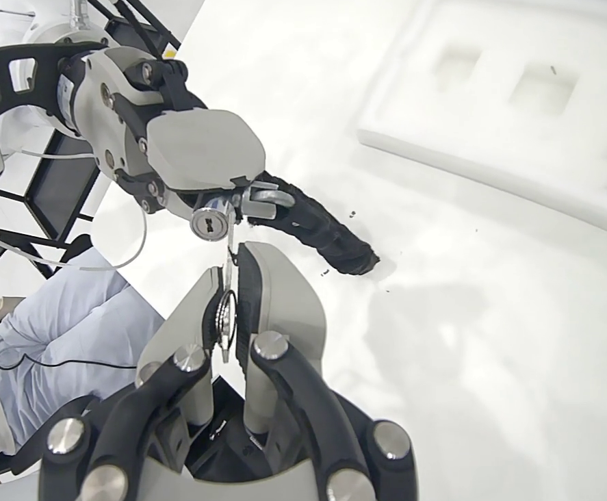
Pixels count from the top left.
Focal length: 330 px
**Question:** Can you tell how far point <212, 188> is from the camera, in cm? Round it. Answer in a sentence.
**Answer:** I'd estimate 14 cm.

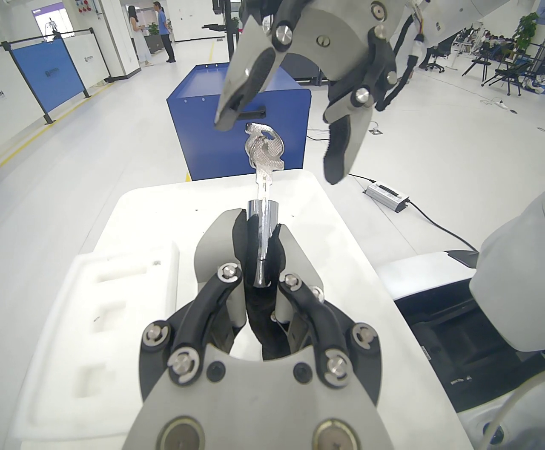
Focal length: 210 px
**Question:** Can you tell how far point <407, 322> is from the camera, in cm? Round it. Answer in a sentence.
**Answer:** I'd estimate 66 cm.

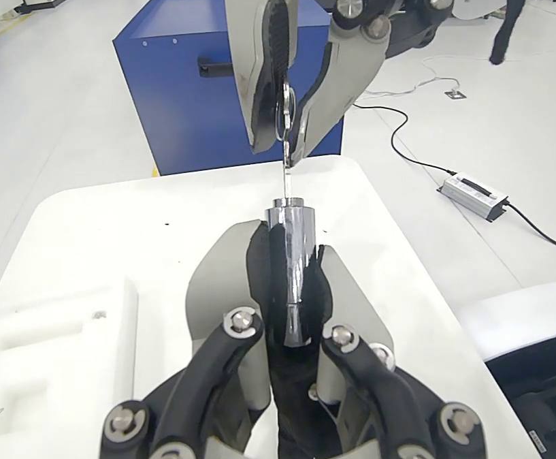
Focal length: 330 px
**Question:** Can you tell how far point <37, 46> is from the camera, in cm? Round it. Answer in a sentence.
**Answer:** I'd estimate 359 cm.

